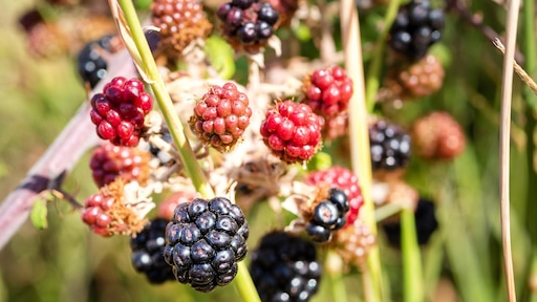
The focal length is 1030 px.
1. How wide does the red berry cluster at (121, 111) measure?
0.011 m
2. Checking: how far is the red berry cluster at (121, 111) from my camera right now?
0.212 m
